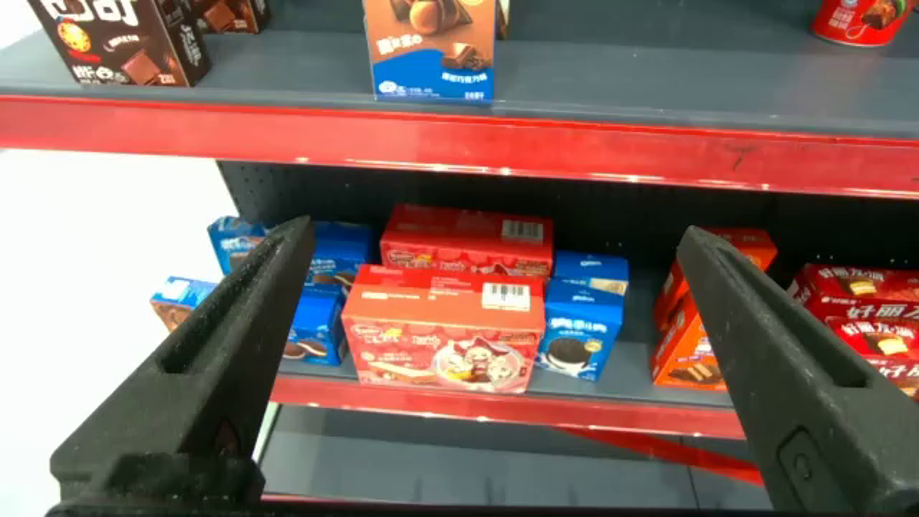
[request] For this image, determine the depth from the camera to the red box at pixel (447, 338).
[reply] 558 mm
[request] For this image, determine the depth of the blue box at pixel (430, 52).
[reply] 318 mm
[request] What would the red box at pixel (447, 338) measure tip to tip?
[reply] 225 mm
